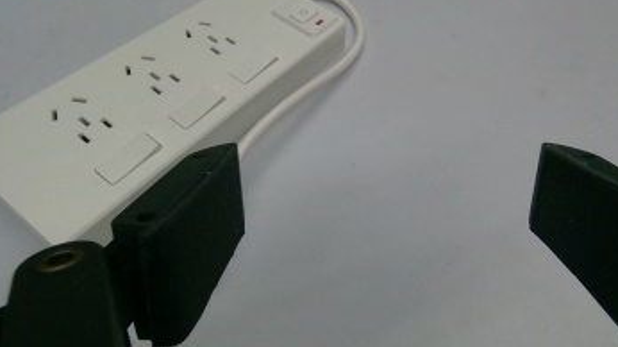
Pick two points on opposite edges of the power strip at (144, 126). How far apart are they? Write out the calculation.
Physical size ≈ 20.6 cm
Edge pixels: (8, 203), (338, 18)
Apparent size = √((338 − 8)² + (203 − 18)²) = 378 px
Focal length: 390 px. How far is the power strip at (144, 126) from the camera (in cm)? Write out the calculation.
Distance = focal length × physical size / apparent size = 390 × 20.6 / 378 = 21.3 cm
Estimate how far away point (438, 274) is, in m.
0.203
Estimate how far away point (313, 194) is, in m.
0.219
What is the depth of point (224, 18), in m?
0.254
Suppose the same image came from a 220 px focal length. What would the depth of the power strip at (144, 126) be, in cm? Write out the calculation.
Distance = focal length × physical size / apparent size = 220 × 20.6 / 378 = 12.0 cm
